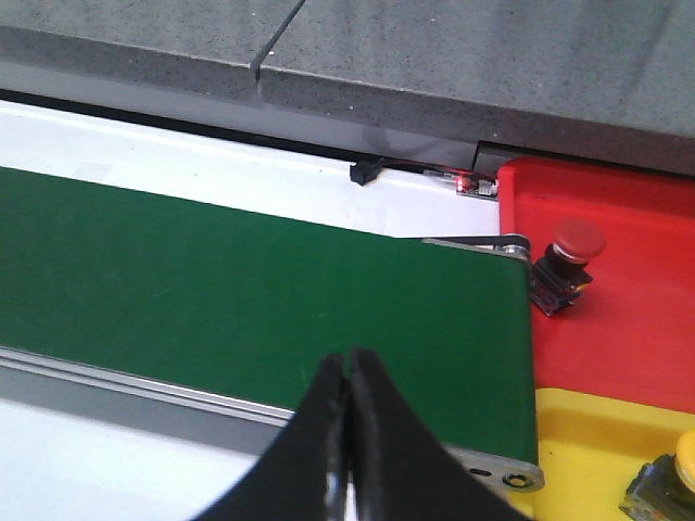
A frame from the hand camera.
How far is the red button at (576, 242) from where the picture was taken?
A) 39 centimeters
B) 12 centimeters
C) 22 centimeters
A
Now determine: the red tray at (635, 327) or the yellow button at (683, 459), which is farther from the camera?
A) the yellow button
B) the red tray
B
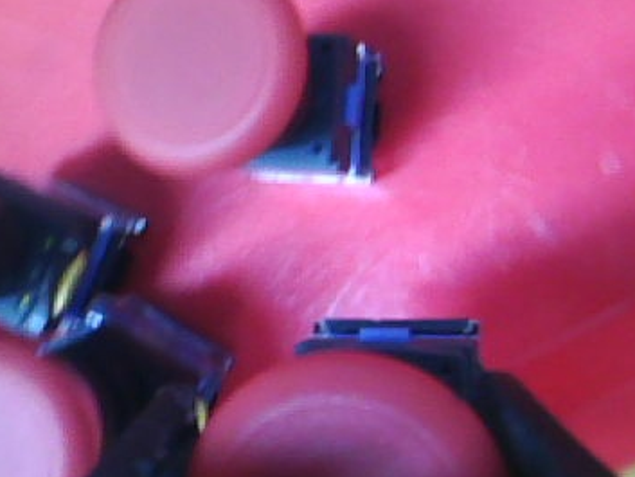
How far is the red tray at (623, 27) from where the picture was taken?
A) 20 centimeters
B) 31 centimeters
A
